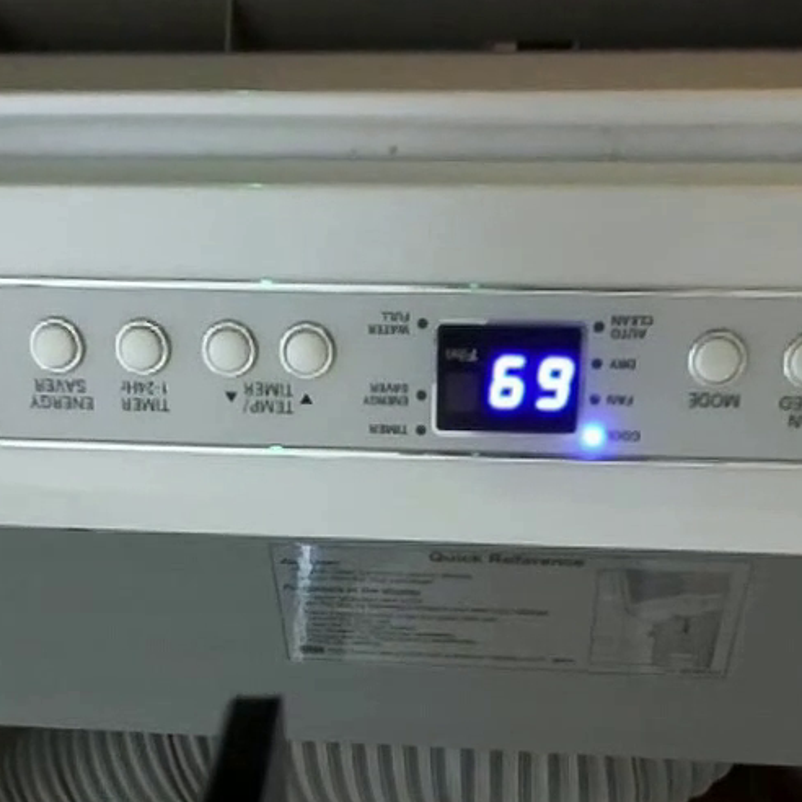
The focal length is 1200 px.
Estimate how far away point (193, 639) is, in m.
0.426
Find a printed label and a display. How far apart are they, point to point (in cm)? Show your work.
Printed label: pixel (383, 603), depth ~ 40.3 cm
Display: pixel (506, 364), depth ~ 33.7 cm
Offset across the image ~ 7.7 cm
Depth offset = 40.3 - 33.7 = 6.6 cm
Total distance = sqrt(offset across the image**2 + depth offset**2) = sqrt(7.7**2 + 6.6**2) = 10.1 cm
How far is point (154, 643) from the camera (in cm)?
43.0
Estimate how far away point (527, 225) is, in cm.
32.5
